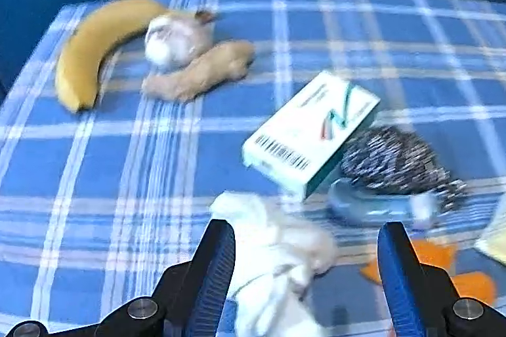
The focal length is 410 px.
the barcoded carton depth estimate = 25 cm
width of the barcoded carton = 5 cm
